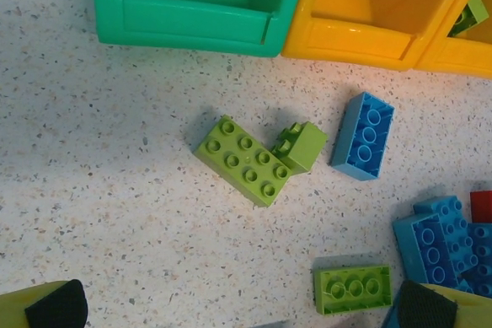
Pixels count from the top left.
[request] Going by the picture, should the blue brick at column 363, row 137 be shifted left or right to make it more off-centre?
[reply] right
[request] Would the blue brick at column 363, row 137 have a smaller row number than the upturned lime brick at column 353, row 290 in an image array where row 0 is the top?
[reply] yes
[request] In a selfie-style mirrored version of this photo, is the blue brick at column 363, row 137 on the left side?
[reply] yes
